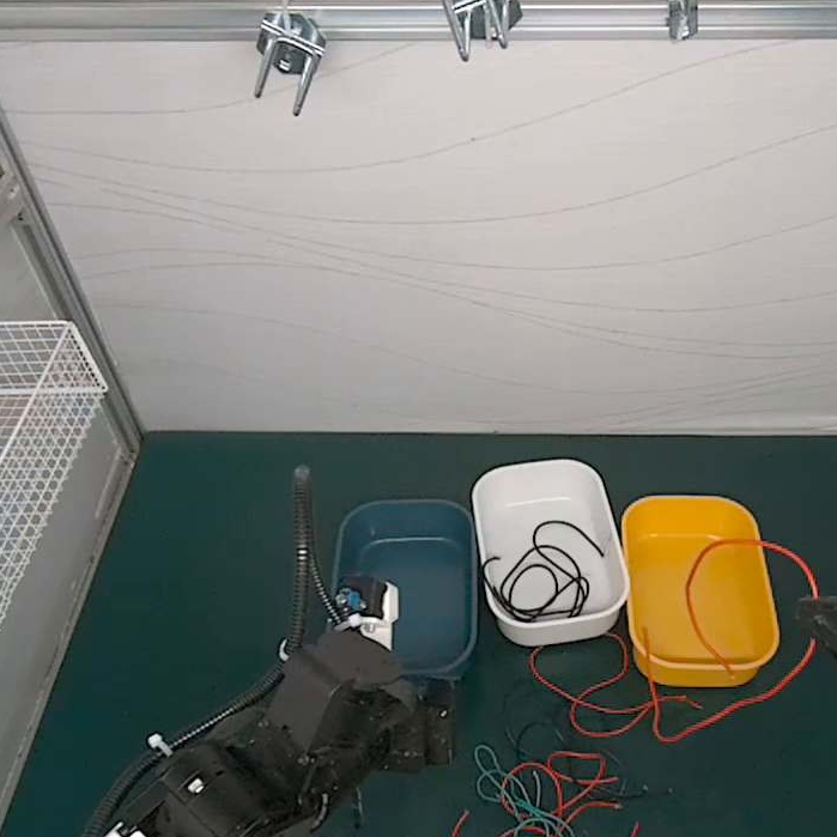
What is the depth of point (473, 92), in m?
0.892
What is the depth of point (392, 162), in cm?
95.4
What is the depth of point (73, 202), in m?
0.987
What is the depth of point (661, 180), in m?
0.970
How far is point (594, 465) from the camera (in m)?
1.113
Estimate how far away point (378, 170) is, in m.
0.959
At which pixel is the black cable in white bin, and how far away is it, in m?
(550, 583), 1.068 m
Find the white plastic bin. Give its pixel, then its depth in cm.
(550, 535), 111.7 cm
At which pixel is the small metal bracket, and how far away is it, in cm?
(683, 11), 79.6 cm
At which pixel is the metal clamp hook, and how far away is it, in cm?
(289, 40), 81.1 cm
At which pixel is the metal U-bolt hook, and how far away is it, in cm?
(480, 6), 78.0 cm
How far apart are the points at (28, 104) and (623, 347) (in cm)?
73.1
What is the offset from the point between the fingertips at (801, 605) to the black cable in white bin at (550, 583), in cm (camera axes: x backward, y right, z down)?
-46.1, -15.7, 2.1
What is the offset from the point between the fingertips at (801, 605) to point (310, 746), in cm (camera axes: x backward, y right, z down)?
8.2, -32.0, 7.6
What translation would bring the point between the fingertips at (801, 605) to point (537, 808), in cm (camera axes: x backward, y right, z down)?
-28.2, -17.7, 23.5
